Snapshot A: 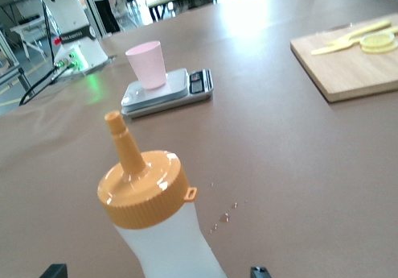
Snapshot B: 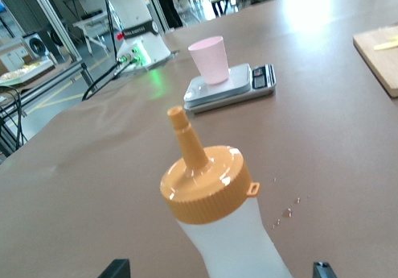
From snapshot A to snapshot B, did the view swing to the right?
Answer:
no
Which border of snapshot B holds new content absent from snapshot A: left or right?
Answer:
left
